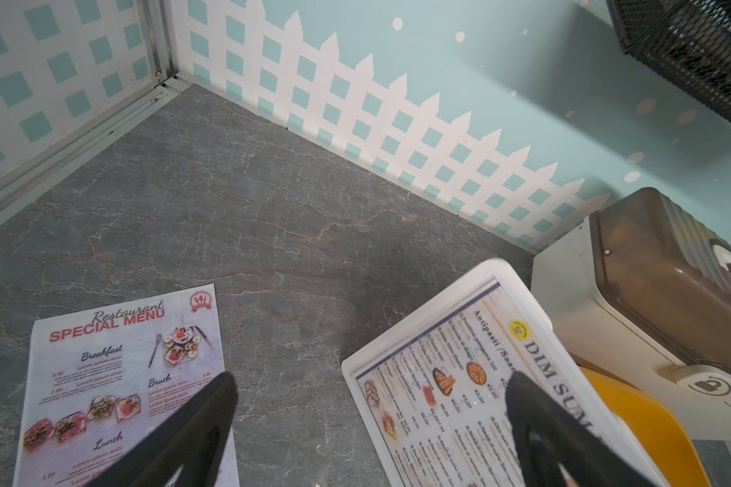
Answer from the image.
Q1. Fingertips to the menu seen at 121,361: how far in cm?
A1. I estimate 28.2cm.

